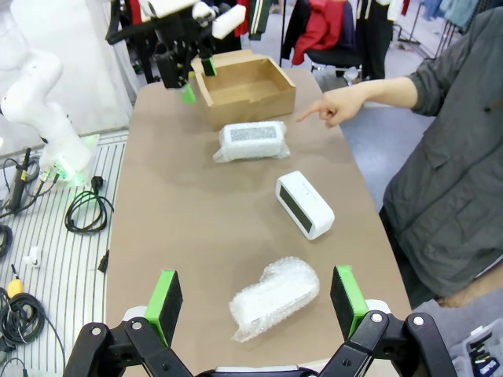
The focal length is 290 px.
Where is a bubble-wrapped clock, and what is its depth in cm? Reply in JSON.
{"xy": [252, 140], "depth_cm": 65.8}
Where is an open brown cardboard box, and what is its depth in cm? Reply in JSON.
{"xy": [244, 87], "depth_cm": 87.3}
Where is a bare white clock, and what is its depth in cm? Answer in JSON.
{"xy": [305, 203], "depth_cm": 53.8}
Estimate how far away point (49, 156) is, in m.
0.764
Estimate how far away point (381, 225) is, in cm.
58.2
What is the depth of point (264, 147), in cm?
66.2
